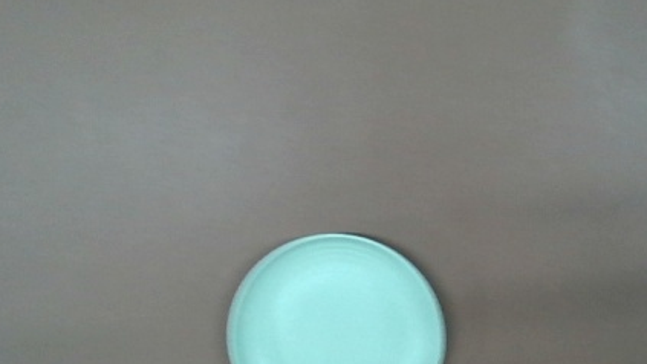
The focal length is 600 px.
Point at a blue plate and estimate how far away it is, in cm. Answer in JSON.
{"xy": [334, 320], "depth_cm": 56.9}
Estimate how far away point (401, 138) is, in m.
0.547
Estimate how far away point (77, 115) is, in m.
0.547
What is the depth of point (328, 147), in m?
0.549
